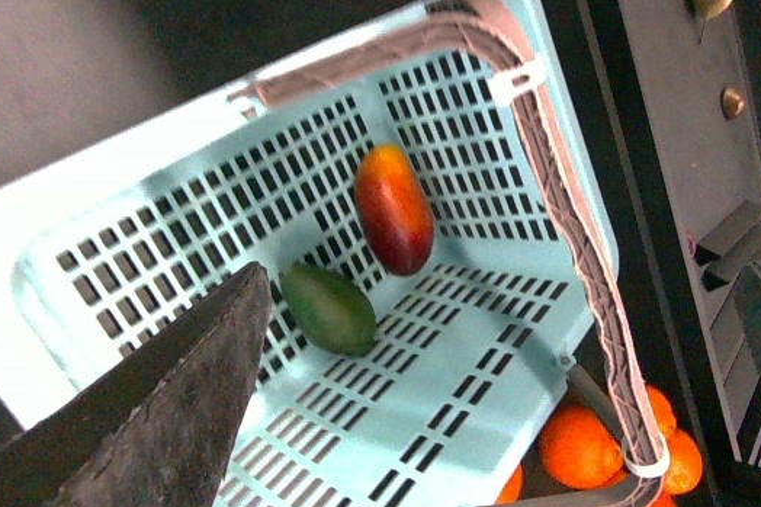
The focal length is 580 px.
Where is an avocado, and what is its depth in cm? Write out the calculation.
Pixel: (328, 308)
Endpoints: (288, 269), (370, 350)
Size in the image = √((370 - 288)² + (350 - 269)²) = 115 px
Physical size ≈ 9.4 cm
Distance from the camera = focal length × physical size / size in the image = 580 × 9.4 / 115 = 47.4 cm
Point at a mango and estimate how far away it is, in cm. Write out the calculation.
Pixel: (392, 208)
Endpoints: (369, 154), (418, 270)
Size in the image = √((418 - 369)² + (270 - 154)²) = 126 px
Physical size ≈ 11.4 cm
Distance from the camera = focal length × physical size / size in the image = 580 × 11.4 / 126 = 52.5 cm
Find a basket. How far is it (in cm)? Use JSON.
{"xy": [458, 394], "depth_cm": 42.1}
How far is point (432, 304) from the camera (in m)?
0.53
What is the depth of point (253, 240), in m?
0.46
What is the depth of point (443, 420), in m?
0.40
